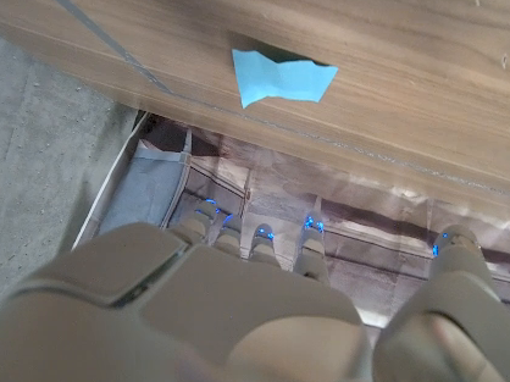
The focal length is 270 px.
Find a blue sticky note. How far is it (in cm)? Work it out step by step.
Position in the image: (281, 78)
Endpoints: (236, 79), (337, 70)
Apparent size = sqrt((337 - 236)**2 + (79 - 70)**2) = 101 px
True size ~ 8.2 cm
Distance from the camera = focal length * true size / apparent size = 270 * 8.2 / 101 = 21.9 cm
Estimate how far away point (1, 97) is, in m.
0.407
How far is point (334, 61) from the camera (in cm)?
18.5
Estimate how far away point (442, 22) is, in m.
0.125
